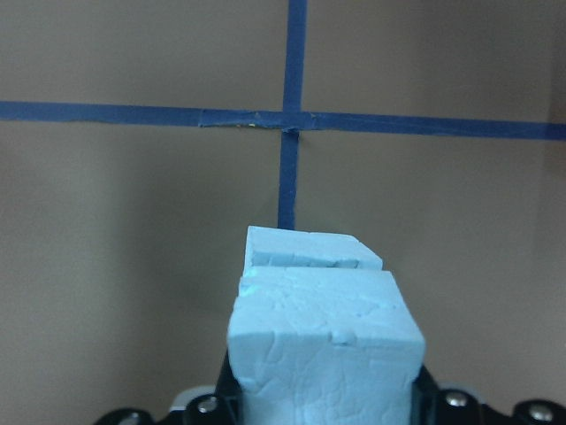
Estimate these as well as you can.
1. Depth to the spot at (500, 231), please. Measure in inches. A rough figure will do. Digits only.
10
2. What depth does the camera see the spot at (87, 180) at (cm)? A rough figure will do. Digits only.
22
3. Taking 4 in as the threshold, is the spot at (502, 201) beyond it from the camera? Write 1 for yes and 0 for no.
1
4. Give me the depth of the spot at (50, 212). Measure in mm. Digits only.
224
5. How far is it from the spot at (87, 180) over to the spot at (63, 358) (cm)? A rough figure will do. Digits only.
10
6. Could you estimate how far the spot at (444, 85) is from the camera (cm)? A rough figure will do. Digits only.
23
